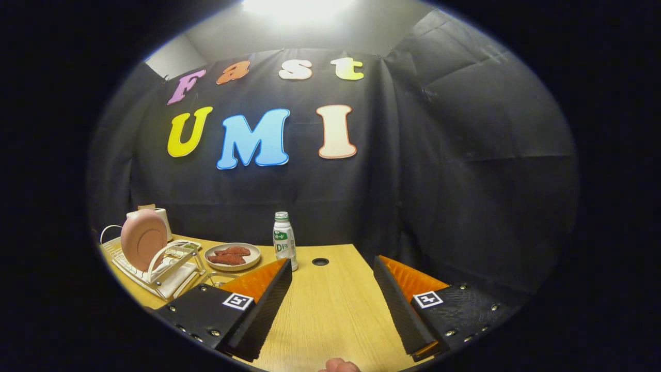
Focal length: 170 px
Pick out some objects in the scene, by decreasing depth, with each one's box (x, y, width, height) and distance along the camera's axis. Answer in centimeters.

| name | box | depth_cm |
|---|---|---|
| colorful letter | [330, 57, 34, 23] | 70.4 |
| colorful letter | [316, 105, 41, 54] | 69.4 |
| colorful letter | [217, 109, 73, 60] | 65.1 |
| reddish-brown food piece | [214, 246, 36, 10] | 49.2 |
| white plate | [204, 243, 57, 28] | 45.5 |
| reddish-brown food piece | [208, 254, 38, 12] | 41.3 |
| white bottle | [273, 211, 25, 60] | 40.7 |

